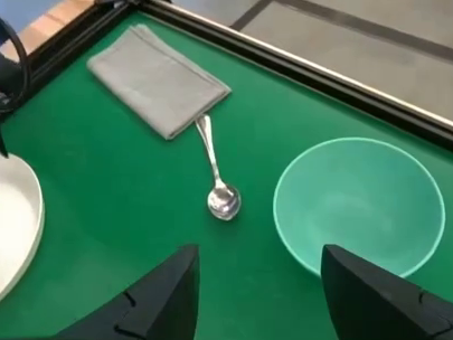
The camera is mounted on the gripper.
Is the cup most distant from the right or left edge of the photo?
left
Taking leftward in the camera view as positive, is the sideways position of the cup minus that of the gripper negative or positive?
negative
